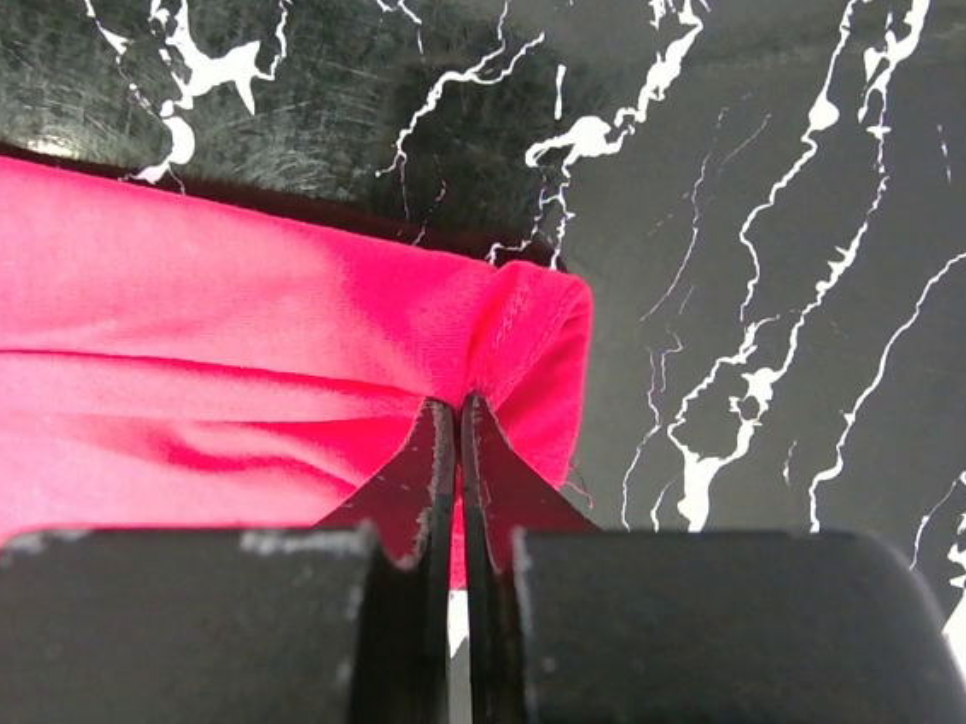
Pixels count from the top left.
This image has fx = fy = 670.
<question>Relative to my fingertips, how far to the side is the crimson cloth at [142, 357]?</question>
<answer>7 centimetres left</answer>
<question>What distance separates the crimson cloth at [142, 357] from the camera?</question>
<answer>Approx. 15 centimetres</answer>
